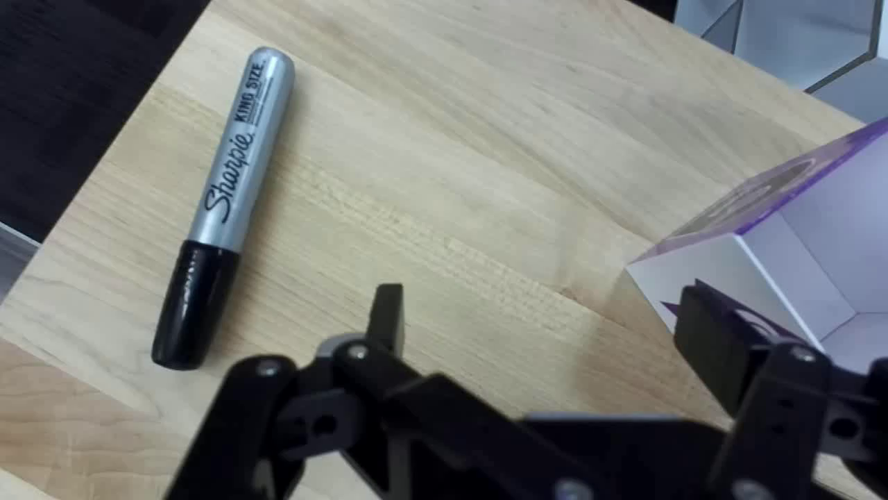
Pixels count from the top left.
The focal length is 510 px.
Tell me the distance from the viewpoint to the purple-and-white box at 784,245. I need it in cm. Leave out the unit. 24.0
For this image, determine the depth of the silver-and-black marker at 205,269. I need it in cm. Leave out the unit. 20.1
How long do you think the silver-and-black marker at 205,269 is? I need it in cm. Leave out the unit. 13.8
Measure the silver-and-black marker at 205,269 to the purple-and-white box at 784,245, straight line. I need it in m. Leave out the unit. 0.258
